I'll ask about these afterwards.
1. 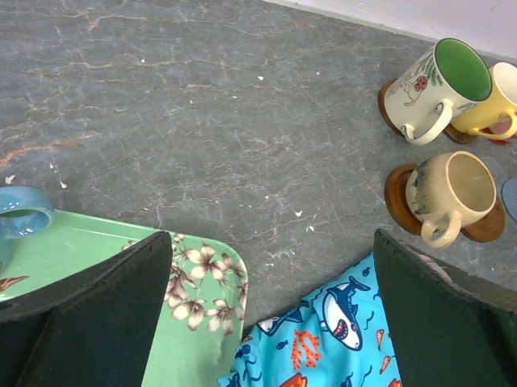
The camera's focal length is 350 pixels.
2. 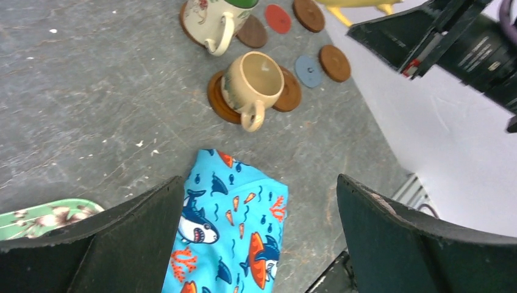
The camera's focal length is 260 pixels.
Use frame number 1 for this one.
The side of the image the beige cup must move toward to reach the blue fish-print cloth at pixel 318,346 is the left.
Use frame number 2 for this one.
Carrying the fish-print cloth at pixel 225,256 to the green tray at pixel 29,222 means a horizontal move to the left in the frame.
